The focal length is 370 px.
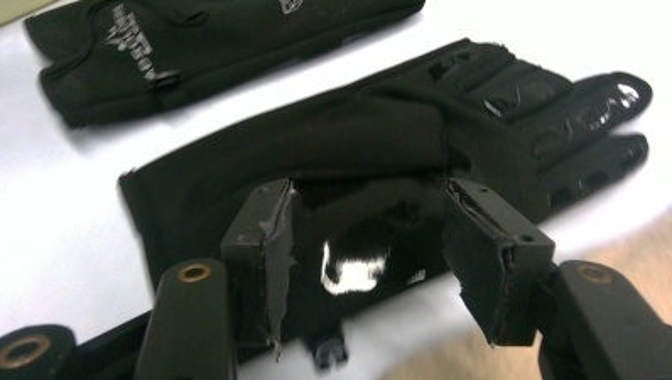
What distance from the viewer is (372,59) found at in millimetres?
191

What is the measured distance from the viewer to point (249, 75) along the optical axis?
6.97 inches

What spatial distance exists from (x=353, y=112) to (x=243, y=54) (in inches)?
2.49

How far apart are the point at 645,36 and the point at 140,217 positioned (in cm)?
26.8

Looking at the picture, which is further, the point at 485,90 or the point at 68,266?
the point at 485,90

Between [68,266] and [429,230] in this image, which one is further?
[68,266]

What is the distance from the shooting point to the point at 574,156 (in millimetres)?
147

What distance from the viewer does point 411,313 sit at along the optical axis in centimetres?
12.9

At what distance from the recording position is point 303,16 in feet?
0.604

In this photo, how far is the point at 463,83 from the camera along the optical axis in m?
0.163

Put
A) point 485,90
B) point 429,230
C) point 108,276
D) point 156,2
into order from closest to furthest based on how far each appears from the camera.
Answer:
1. point 429,230
2. point 108,276
3. point 485,90
4. point 156,2

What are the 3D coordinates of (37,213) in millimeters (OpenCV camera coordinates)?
(-122, 10, 150)

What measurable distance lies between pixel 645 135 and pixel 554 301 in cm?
15.1

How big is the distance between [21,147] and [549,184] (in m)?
0.227

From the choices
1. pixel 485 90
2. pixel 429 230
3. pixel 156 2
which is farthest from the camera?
pixel 156 2

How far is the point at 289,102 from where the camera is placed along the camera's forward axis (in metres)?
0.177

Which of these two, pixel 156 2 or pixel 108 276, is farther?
pixel 156 2

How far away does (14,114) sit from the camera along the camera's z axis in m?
0.175

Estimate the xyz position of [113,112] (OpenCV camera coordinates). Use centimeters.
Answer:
(-9.9, -3.5, 16.2)

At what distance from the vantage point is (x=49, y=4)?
8.43 inches

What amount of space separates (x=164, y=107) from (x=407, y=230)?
12.5cm

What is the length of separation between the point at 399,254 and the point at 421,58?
0.110m

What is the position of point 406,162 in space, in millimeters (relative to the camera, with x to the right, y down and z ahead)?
(26, -10, 135)
